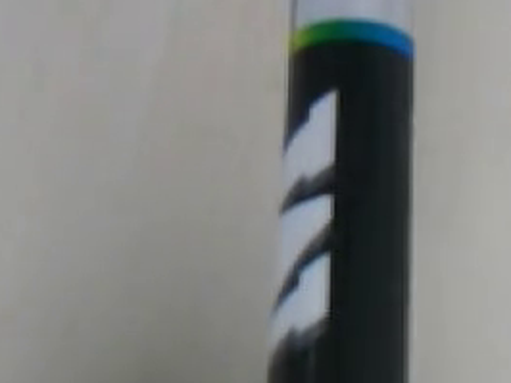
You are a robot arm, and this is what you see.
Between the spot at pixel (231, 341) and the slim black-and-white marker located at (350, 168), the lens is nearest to the slim black-and-white marker located at (350, 168).
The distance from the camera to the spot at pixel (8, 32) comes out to six inches.
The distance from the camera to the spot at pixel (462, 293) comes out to six inches.
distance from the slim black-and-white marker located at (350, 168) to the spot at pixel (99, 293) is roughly three inches
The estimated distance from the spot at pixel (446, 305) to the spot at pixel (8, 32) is three inches.
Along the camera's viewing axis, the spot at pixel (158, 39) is six inches out.
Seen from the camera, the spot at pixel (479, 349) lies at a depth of six inches.
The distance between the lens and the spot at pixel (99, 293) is six inches.
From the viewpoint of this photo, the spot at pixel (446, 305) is six inches away.
